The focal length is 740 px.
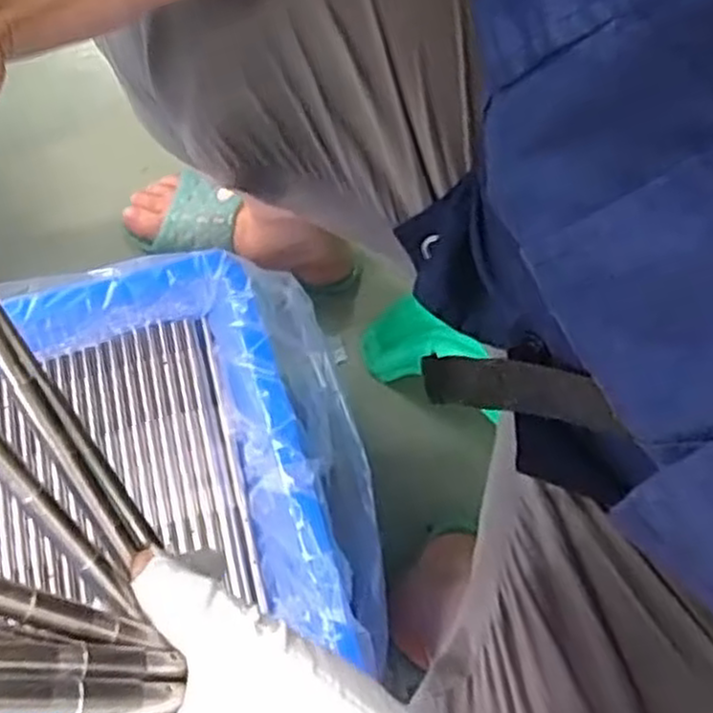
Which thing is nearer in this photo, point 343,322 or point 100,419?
point 100,419

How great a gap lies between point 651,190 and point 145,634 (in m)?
0.20

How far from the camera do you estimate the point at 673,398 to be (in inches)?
9.52

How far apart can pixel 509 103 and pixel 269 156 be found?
0.17 metres

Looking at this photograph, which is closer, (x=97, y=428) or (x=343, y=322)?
(x=97, y=428)

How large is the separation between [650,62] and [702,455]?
0.342 feet

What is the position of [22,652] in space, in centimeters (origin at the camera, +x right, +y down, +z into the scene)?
(-9.0, 7.7, 19.4)

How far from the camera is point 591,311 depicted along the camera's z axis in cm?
25.7

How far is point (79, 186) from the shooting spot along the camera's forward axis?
698 millimetres

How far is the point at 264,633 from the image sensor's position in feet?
0.73

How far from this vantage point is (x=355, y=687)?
0.727 ft

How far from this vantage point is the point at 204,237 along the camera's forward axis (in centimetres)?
64.7

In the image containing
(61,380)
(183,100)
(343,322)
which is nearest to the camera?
(183,100)

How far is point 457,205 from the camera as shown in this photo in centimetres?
39.6

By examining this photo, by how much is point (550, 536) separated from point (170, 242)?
41.4 centimetres

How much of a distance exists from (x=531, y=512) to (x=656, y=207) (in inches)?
8.59

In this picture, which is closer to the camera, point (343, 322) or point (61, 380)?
point (61, 380)

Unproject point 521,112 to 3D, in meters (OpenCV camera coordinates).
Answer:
(0.050, -0.080, 0.243)

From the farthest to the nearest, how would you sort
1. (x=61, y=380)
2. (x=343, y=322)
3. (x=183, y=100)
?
(x=343, y=322) > (x=61, y=380) > (x=183, y=100)

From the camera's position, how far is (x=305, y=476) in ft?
1.53

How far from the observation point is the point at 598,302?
25.4 cm

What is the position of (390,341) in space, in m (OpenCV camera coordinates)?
(0.024, -0.020, 0.698)

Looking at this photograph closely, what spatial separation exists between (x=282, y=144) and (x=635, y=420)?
0.22 metres
